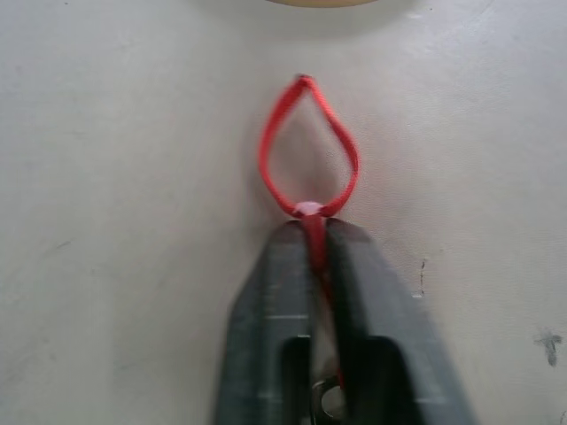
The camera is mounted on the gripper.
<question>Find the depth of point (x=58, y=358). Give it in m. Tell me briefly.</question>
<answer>Maybe 0.088m.</answer>
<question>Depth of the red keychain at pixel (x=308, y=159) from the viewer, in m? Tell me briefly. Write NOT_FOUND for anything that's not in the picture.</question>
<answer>Maybe 0.117m.</answer>
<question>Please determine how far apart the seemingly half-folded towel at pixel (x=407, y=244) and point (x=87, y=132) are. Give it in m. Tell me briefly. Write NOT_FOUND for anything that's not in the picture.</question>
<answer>NOT_FOUND</answer>
